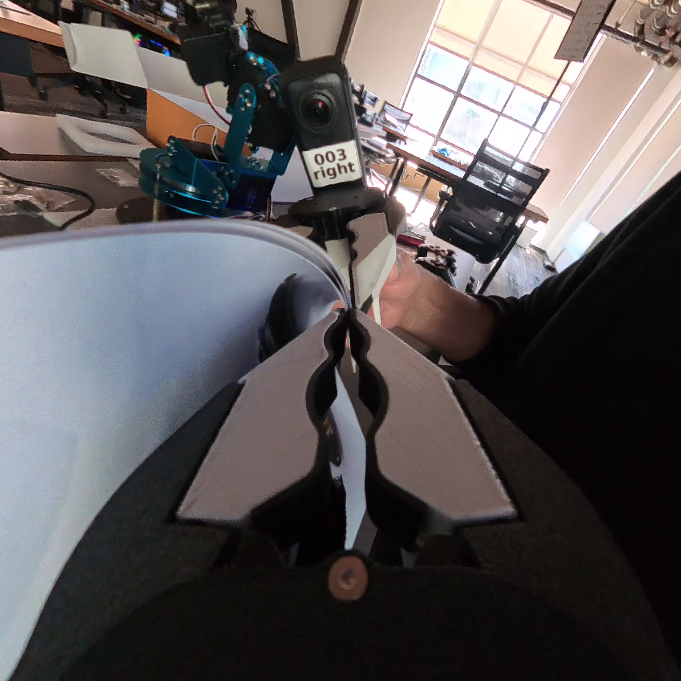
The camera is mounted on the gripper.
Query: What's the range from the camera to the surface at (193, 528)? [centimetres]
Result: 6.2 cm
Query: depth from camera for the surface at (410, 273)
[centimetres]
Result: 31.3 cm
Query: Please tell me whether the surface at (318, 445) or the surface at (656, 162) is farther from the camera.
Result: the surface at (656, 162)
Query: Which is further into the scene, the surface at (24, 409) or the surface at (425, 247)?
Result: the surface at (425, 247)
